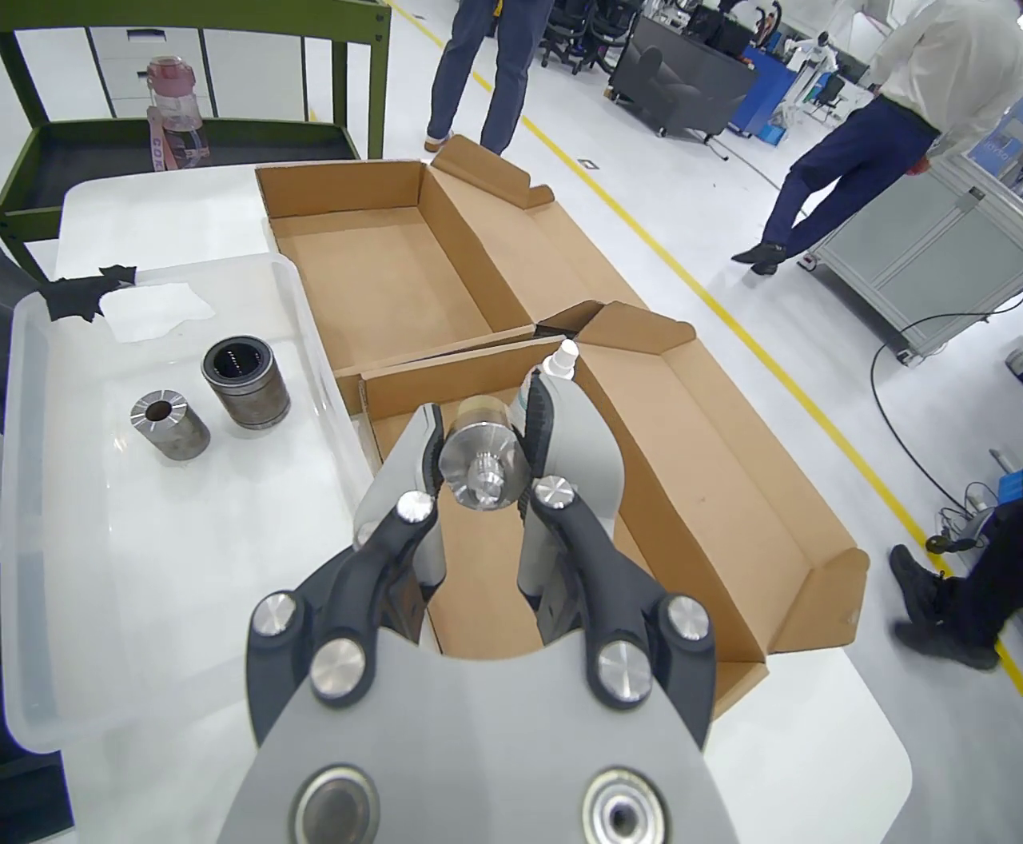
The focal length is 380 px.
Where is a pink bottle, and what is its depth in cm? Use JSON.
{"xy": [172, 112], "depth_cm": 66.2}
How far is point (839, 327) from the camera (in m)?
1.887
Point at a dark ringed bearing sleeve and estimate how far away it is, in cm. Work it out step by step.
Pixel: (245, 384)
Edges: (223, 340), (275, 424)
Size in pixels = √((275 - 223)² + (424 - 340)²) = 99 px
Real size ≈ 8.1 cm
Distance = focal length · real size / size in pixels = 380 · 8.1 / 99 = 31.1 cm
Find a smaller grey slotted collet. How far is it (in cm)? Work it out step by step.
Pixel: (169, 423)
Edges: (143, 396), (200, 453)
Size in pixels = √((200 - 143)² + (453 - 396)²) = 81 px
Real size ≈ 6.0 cm
Distance = focal length · real size / size in pixels = 380 · 6.0 / 81 = 28.1 cm
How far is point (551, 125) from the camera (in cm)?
246.7
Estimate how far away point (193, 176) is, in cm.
49.6
